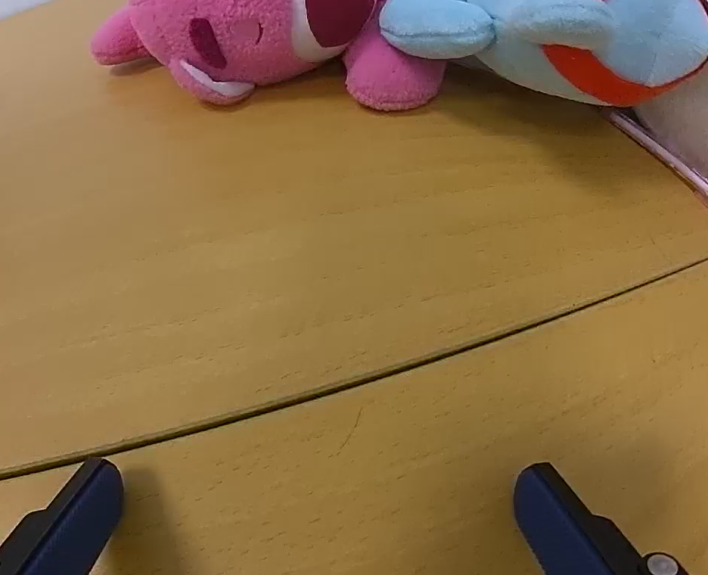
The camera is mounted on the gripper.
* **the point at <486, 78> camera range:** 27 centimeters.
* **range the point at <516, 399> to the point at <635, 380>:** 5 centimeters.
* **the point at <234, 287> z-depth:** 14 centimeters.
* **camera range to the point at <516, 399>:** 12 centimeters.
* **camera range gap the point at <638, 166> over the point at <635, 380>:** 9 centimeters.
* **the point at <130, 570> vs the point at <681, 224> nearer camera:** The point at <130, 570>.
